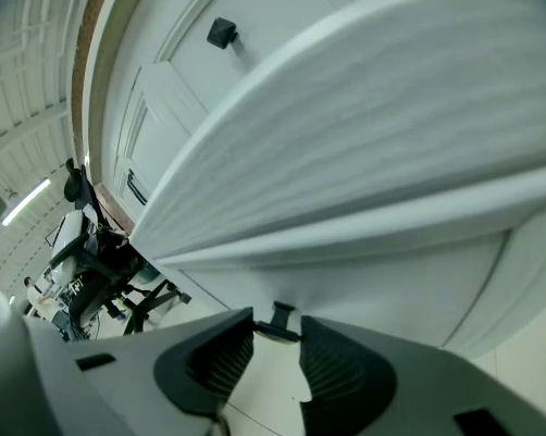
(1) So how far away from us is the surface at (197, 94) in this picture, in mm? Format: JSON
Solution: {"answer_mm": 183}
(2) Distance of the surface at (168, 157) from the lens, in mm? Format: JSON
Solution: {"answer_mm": 280}
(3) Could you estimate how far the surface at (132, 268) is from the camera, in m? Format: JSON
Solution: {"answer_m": 0.797}
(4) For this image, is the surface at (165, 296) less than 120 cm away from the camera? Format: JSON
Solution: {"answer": true}
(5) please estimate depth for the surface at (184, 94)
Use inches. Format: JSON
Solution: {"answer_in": 7.4}
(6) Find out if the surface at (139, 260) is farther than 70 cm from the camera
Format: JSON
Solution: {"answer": true}
